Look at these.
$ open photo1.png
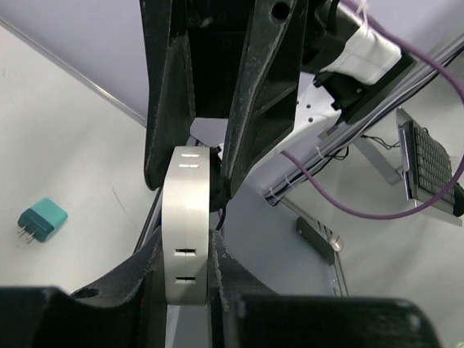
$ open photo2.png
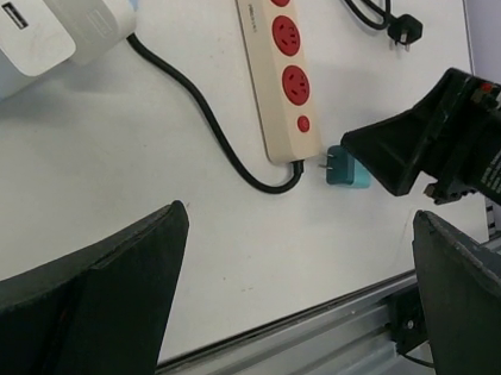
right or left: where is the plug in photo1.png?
left

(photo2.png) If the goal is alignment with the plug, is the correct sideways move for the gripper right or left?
right

